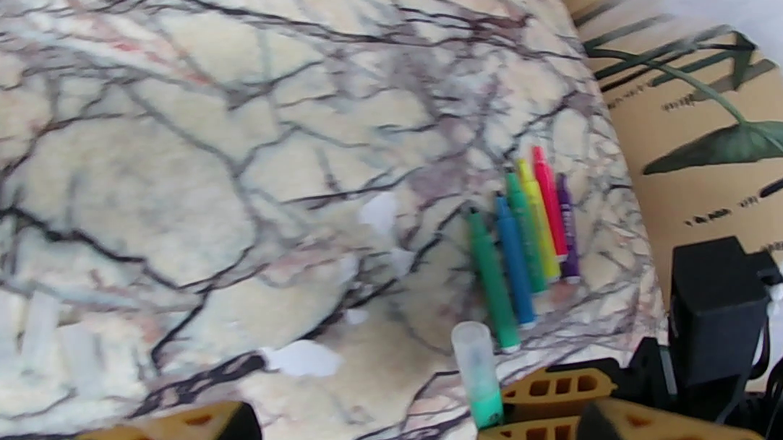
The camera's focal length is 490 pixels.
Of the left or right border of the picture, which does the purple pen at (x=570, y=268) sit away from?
Left.
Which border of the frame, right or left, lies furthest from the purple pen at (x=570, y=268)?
Left.
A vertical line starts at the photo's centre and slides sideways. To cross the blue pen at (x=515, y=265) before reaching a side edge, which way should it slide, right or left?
Right.
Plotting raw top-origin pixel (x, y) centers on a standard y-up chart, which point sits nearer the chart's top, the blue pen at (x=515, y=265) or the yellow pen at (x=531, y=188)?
The blue pen.
